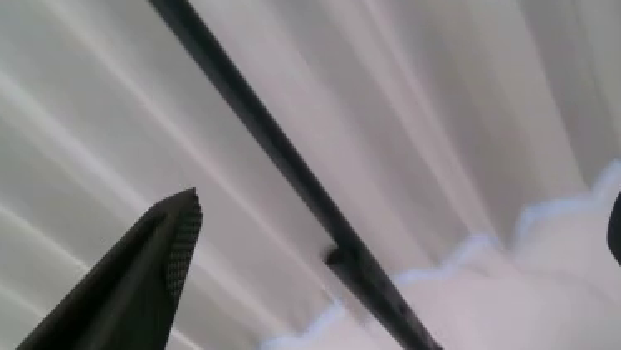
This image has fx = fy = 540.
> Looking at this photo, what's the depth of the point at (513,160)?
roughly 48.9 inches
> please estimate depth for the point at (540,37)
roughly 40.5 inches
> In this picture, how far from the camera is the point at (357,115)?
roughly 44.4 inches
